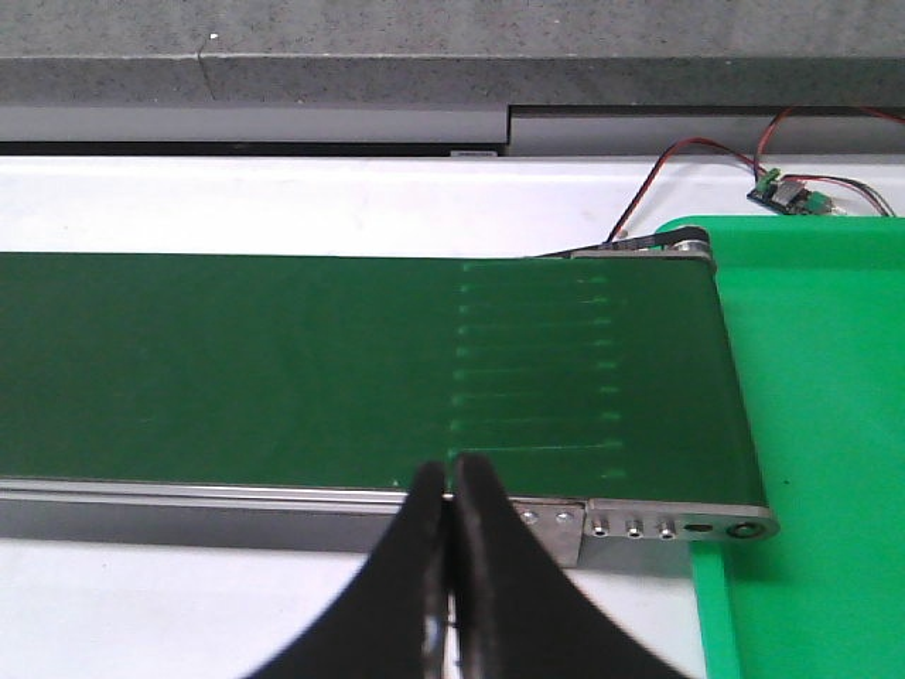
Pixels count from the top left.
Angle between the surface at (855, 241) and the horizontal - 71 degrees
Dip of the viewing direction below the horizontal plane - 52 degrees
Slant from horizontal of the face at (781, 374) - 2 degrees
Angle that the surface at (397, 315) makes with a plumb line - 90 degrees
